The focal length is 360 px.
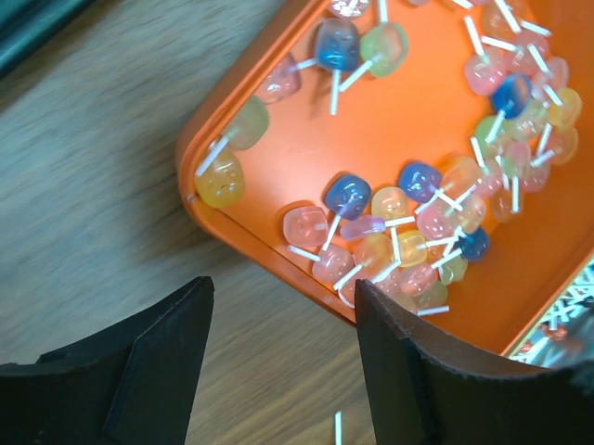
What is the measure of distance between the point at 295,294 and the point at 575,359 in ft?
0.850

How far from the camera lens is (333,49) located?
155mm

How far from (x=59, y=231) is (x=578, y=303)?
13.38 inches

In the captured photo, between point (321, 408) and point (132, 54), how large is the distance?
0.226 metres

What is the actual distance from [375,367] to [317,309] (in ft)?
0.338

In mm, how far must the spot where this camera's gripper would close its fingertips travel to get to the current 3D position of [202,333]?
36

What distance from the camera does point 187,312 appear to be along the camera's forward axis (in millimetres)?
111

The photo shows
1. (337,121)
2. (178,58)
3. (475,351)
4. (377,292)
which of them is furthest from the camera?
(337,121)

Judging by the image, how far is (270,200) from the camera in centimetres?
17.5

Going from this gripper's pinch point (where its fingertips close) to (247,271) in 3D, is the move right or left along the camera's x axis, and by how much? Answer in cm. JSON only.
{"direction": "left", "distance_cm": 2.0}

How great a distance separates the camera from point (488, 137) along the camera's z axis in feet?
0.652

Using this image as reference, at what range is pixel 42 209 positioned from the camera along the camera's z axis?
146 mm

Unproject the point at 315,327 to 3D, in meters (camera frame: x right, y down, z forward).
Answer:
(0.007, 0.060, 0.213)

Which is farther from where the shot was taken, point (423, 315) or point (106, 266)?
point (423, 315)

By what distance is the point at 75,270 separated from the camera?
158 mm

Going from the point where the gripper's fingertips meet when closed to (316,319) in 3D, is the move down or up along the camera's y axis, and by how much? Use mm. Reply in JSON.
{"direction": "down", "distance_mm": 30}

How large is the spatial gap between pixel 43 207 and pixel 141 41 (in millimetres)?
78

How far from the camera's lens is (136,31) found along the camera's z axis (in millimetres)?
137

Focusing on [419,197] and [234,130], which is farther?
[419,197]

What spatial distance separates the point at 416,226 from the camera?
0.678 feet

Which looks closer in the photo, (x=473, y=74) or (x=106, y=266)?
(x=106, y=266)

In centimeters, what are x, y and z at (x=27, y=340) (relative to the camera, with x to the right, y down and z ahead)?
(-12.4, 5.2, 16.1)

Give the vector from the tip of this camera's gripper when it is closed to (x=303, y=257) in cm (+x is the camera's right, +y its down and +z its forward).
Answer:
(0.8, -0.8, 4.2)

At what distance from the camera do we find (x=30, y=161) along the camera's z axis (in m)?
0.140

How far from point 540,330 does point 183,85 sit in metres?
0.295

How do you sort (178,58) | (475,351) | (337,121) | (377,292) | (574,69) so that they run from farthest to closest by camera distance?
(574,69) → (337,121) → (178,58) → (377,292) → (475,351)

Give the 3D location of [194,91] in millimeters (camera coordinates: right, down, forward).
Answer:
(-45, -56, 151)
